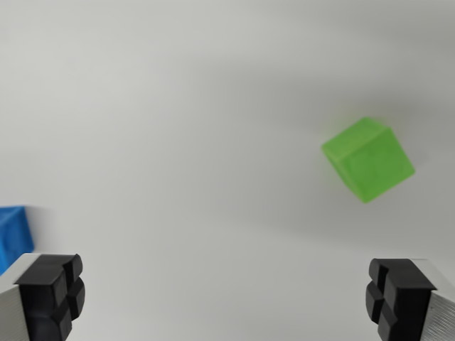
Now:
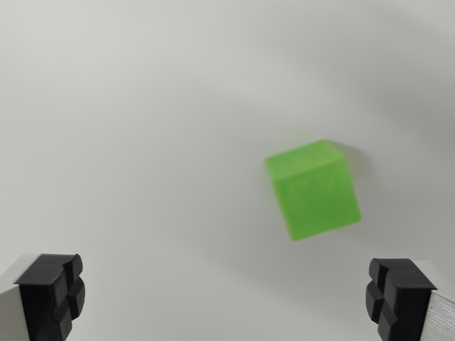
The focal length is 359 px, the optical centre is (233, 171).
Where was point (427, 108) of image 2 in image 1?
[445, 68]
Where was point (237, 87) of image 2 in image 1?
[285, 94]
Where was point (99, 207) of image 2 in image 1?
[200, 216]
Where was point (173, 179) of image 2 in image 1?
[252, 180]
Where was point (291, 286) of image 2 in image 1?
[368, 242]
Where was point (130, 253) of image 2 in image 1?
[232, 247]
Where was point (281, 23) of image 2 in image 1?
[309, 36]
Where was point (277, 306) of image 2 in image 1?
[360, 262]
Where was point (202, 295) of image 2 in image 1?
[296, 267]
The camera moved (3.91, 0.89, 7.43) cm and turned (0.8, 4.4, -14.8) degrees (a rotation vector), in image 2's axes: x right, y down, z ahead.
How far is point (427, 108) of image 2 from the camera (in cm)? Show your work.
In image 1: (445, 68)
Lens distortion: small
Corrected for the turn = (445, 68) rotated by (-0.8, -4.4, 14.8) degrees = (427, 129)
Disparity in y = 129 - 108 = 21 px
Pixels from centre = 129 - 171 = -42 px
Depth = (focal length * move down - pixels from centre * move ahead) / disparity = (359 * 0.89 - (-42) * 7.43) / 21 = (319.51 - (-312.06)) / 21 = 631.57 / 21 = 30.1 cm
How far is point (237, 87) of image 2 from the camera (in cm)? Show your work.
In image 1: (285, 94)
Lens distortion: small
Corrected for the turn = (285, 94) rotated by (-0.8, -4.4, 14.8) degrees = (274, 112)
Disparity in x = 274 - 237 = 37 px
Pixels from centre = 274 - 233 = 41 px
Depth = (focal length * move right - pixels from centre * move ahead) / disparity = (359 * 3.91 - 41 * 7.43) / 37 = (1403.69 - 304.63) / 37 = 1099.06 / 37 = 29.7 cm
